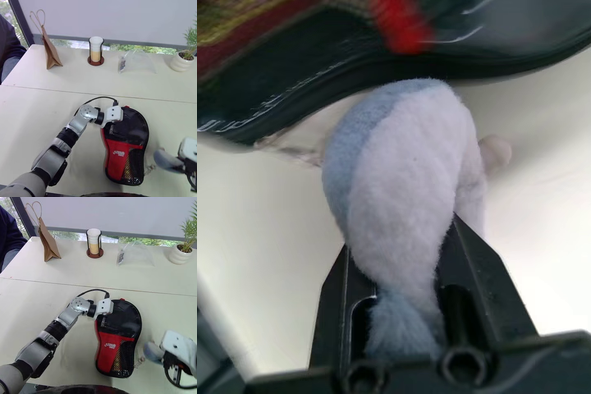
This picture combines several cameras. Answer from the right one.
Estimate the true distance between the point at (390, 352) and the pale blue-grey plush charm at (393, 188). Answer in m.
0.030
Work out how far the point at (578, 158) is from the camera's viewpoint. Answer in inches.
7.1
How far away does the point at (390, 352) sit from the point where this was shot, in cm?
5.8
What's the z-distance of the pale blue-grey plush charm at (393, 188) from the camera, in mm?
63
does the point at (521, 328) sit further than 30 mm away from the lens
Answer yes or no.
Yes.
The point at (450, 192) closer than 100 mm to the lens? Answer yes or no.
Yes.
